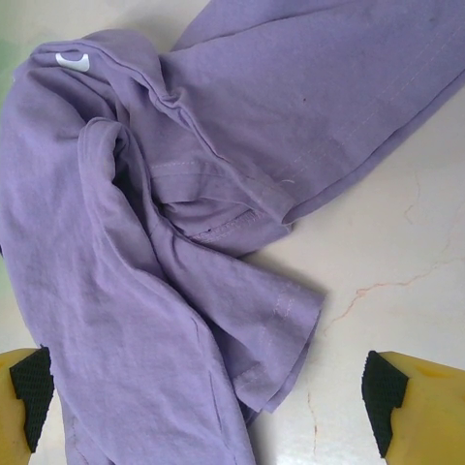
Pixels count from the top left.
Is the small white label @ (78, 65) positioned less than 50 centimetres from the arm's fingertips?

yep

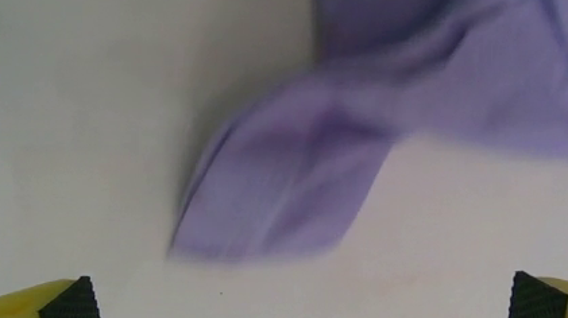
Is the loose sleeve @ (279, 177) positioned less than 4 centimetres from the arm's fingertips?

nope

